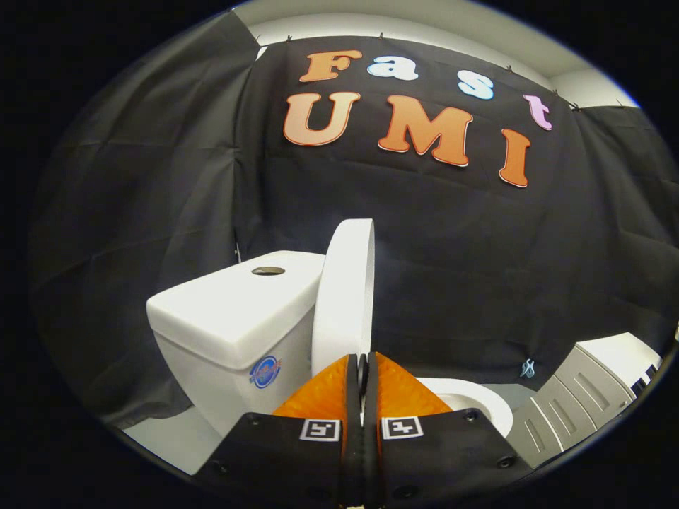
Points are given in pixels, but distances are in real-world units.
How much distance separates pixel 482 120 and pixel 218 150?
4.237 feet

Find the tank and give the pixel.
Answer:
(235, 318)

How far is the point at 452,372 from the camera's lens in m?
1.120

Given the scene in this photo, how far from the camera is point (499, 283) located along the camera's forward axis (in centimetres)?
95.2

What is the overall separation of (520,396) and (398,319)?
1068mm

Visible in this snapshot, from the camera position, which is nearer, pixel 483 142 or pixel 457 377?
pixel 483 142

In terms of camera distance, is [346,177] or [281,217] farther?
[281,217]

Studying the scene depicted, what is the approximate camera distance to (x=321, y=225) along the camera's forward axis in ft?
3.556

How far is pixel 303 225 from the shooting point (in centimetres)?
110.7

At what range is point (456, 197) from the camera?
910 mm

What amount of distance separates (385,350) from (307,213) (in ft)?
3.161

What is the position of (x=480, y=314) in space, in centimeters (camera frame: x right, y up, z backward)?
(74.7, -36.7, -100.6)

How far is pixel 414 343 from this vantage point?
1.132m

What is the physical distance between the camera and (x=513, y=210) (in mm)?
858

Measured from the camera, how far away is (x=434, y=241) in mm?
979

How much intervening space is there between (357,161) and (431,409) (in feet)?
3.439

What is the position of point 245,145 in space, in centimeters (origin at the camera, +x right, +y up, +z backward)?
(-49.2, 63.2, -96.3)

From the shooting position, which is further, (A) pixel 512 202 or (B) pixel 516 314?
(B) pixel 516 314
